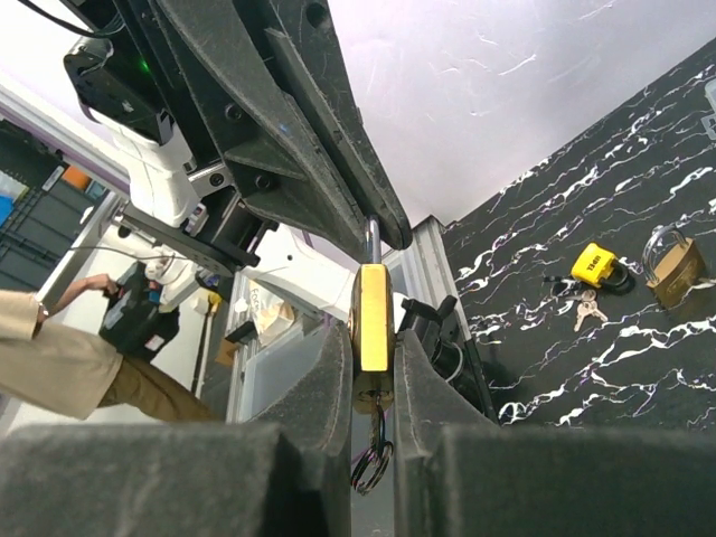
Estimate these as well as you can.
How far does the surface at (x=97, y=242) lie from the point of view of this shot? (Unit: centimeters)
about 96.2 centimetres
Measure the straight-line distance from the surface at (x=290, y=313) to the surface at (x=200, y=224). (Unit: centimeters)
about 55.5 centimetres
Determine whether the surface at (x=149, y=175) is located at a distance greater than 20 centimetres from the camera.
yes
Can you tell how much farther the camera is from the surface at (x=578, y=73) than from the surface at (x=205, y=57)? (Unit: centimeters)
about 57.9 centimetres
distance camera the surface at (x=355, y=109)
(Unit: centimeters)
about 15.7 centimetres
